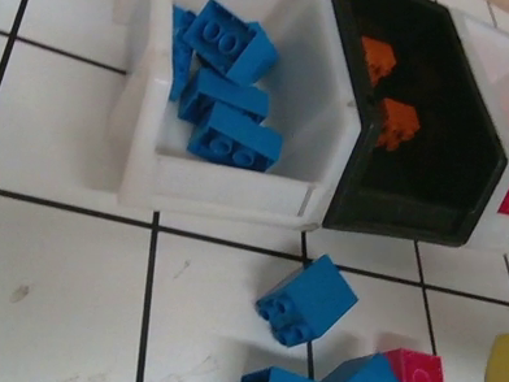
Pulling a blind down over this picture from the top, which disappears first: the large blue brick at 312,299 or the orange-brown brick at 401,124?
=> the orange-brown brick
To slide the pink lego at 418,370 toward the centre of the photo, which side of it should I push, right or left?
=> right
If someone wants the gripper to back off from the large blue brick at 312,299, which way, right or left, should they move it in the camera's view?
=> left
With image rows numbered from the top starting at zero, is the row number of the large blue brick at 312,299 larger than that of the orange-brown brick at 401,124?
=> yes
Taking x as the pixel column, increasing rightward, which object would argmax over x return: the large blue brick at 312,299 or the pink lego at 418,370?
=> the pink lego
